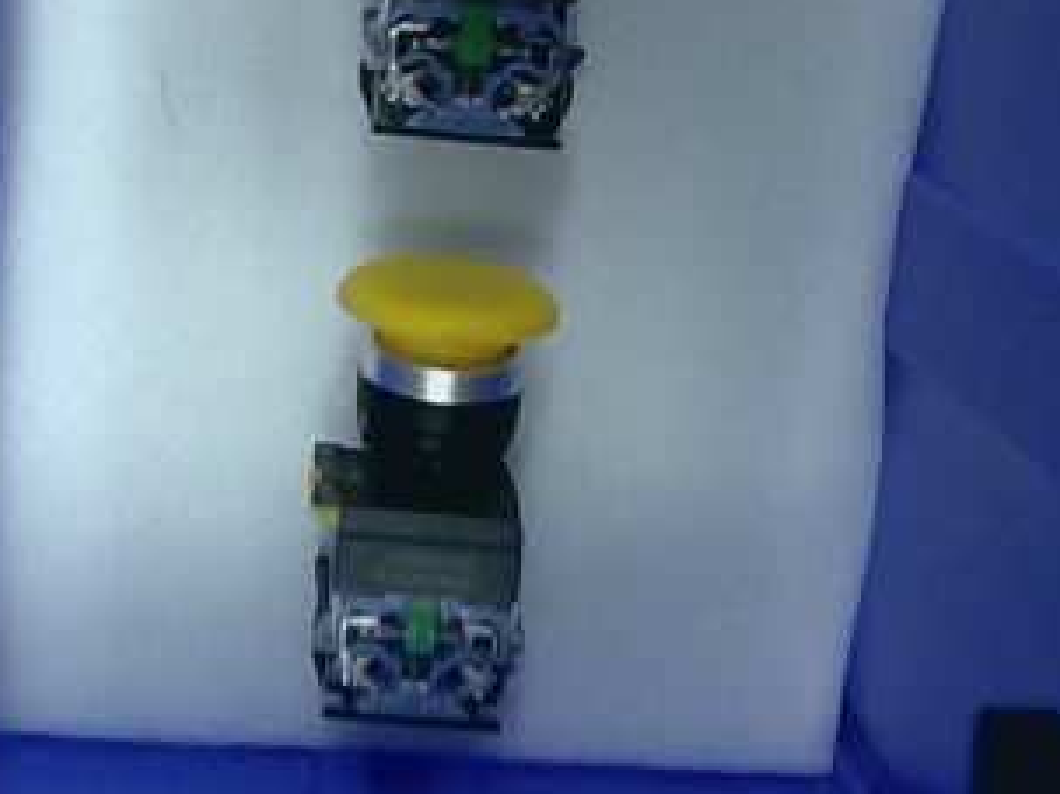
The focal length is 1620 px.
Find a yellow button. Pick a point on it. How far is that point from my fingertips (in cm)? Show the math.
Where the fingertips would meet: at (492, 742), depth ≈ 16.0 cm
Yellow button: at (446, 313), depth ≈ 28.0 cm
Forward = object depth − fingertip depth = 28.0 − 16.0 = 12.0 cm
Right of the fingertips ≈ 0.1 cm
Down from the fingertips ≈ -3.1 cm
Total distance = √(forward² + right² + down²) = √(12.0² + 0.1² + (-3.1)²) = 12.4 cm
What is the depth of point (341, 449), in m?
0.307
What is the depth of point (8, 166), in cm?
30.7
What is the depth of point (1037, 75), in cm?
25.6
